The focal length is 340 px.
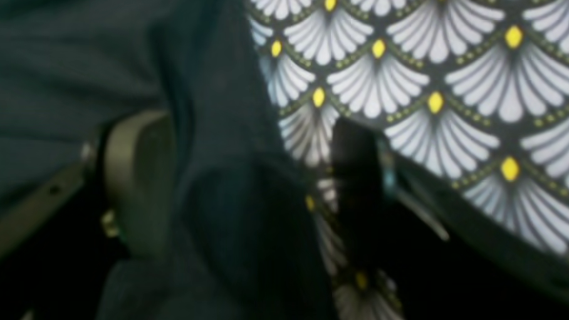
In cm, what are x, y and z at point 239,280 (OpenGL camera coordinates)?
(-1.4, -3.7, -10.3)

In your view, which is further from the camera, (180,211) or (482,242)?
(180,211)

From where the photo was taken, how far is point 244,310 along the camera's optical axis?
100 mm

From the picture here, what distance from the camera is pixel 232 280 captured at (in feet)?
0.339

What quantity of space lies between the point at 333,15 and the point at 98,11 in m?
0.118

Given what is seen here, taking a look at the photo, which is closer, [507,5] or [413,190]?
[413,190]

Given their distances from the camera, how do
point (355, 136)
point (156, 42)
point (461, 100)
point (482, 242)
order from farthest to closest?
1. point (156, 42)
2. point (461, 100)
3. point (355, 136)
4. point (482, 242)

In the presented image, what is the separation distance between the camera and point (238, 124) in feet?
0.419

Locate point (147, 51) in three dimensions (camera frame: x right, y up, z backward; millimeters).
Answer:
(-61, 48, -148)

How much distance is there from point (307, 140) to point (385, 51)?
4.3 cm

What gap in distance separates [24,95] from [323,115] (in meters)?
0.131

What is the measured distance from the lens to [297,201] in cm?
10.8

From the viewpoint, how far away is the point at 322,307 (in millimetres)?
98

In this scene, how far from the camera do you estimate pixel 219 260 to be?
106 millimetres

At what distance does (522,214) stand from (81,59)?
0.180m

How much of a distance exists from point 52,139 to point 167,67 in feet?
0.183

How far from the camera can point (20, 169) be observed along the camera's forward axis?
0.130 metres

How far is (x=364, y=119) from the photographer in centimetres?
12.4

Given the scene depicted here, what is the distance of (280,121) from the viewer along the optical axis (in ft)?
0.430

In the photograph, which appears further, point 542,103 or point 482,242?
point 542,103

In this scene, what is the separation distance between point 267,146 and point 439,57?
66mm

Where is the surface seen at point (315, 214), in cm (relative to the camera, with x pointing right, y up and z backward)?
(0.9, -1.7, -10.7)

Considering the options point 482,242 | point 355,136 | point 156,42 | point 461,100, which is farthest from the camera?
point 156,42
